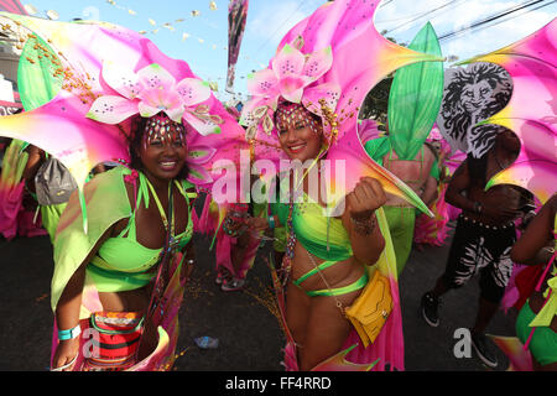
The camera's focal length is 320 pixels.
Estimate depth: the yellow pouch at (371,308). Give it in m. 0.943 m
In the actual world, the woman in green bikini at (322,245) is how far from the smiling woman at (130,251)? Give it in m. 0.551 m
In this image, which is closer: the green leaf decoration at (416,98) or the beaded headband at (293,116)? the beaded headband
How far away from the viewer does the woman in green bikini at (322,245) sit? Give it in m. 0.983 m
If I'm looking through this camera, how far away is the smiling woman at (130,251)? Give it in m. 0.887 m
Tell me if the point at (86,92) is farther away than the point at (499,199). no
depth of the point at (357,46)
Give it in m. 0.829 m
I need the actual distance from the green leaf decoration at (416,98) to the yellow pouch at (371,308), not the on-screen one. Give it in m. 0.909 m
